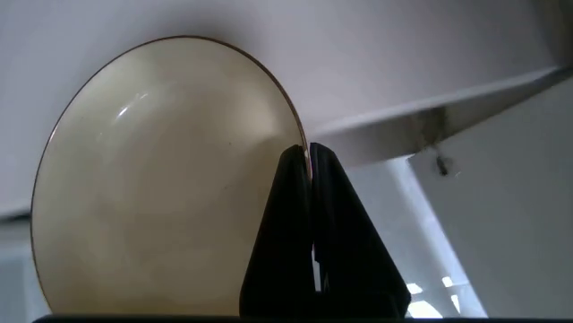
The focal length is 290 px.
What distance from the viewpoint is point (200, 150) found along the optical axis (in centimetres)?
16.4

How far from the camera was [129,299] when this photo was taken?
5.87 inches

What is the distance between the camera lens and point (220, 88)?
160 mm

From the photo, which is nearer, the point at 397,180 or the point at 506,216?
the point at 506,216

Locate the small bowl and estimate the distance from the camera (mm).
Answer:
(161, 170), 166 mm

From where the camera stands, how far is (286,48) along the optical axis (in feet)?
0.602

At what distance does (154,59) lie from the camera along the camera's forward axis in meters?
0.157

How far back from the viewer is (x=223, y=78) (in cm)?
15.7

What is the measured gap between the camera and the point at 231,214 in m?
0.157

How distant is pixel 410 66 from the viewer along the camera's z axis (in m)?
0.170

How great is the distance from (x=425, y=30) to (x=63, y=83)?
0.777ft

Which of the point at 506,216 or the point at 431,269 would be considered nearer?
the point at 506,216

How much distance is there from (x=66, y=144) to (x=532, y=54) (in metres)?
0.257

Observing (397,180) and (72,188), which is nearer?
(72,188)

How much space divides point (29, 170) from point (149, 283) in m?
0.122

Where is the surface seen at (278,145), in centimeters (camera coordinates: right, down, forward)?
(-0.4, -0.7, 15.2)

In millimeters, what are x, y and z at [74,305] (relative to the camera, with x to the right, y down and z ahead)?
(-101, 70, 141)

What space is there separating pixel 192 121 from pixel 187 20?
78 mm
